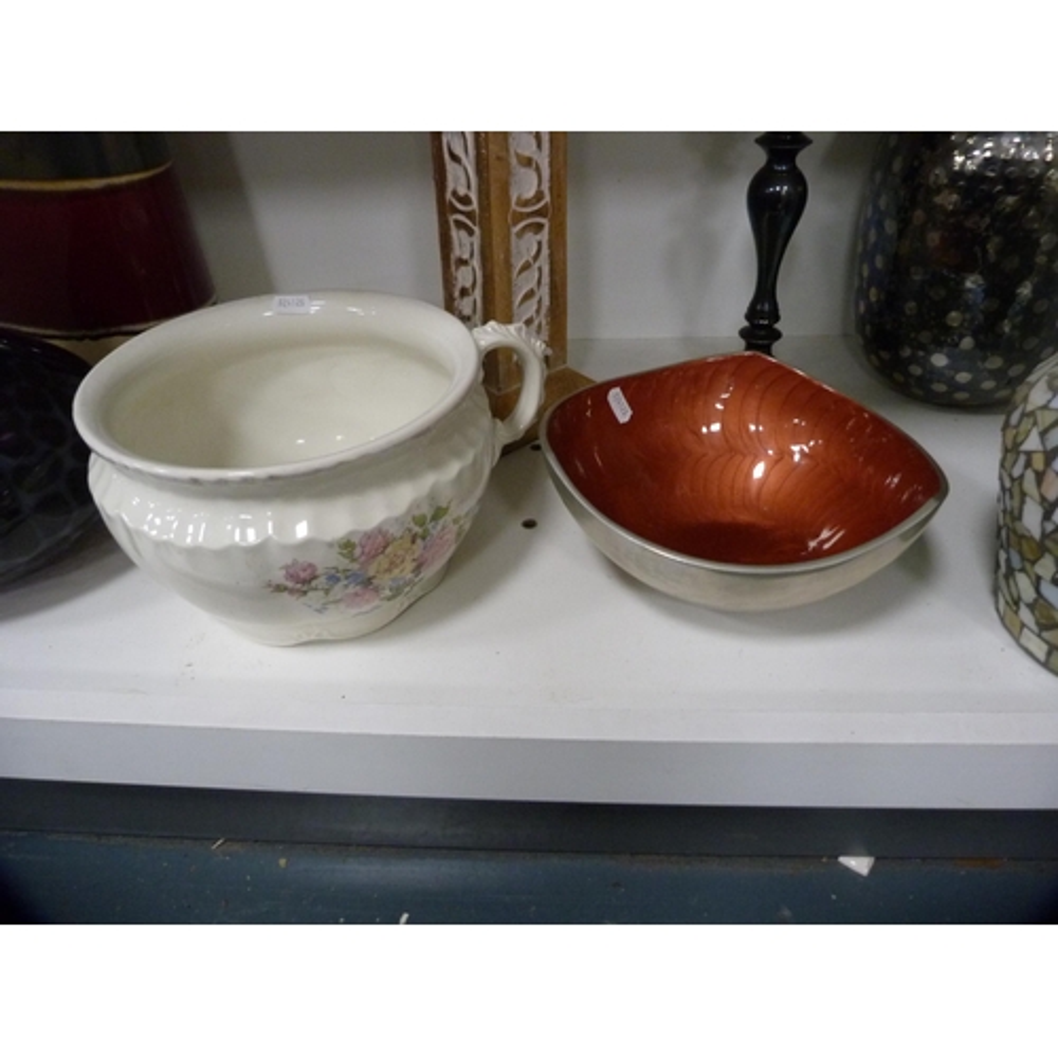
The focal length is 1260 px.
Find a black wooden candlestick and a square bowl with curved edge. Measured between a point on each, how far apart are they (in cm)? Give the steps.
Black wooden candlestick: at (773, 229), depth ≈ 83.2 cm
Square bowl with curved edge: at (739, 481), depth ≈ 82.2 cm
Offset in the image plane ≈ 16.8 cm
Depth offset = 83.2 - 82.2 = 1.0 cm
Straight-line distance = √(offset in the image plane² + depth offset²) = √(16.8² + 1.0²) = 16.8 cm
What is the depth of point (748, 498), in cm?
81.3
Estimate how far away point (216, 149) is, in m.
0.896
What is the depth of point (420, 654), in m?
0.712
